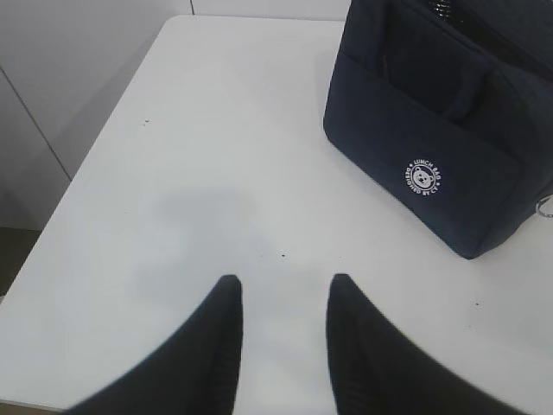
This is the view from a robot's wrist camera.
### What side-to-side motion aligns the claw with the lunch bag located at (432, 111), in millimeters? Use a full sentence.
The lateral move that lines the hand up with the lunch bag located at (432, 111) is 117 millimeters right.

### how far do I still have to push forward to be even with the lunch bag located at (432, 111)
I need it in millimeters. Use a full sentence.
Moving straight along its axis, the tool tip reaches the level of the lunch bag located at (432, 111) after 233 millimeters.

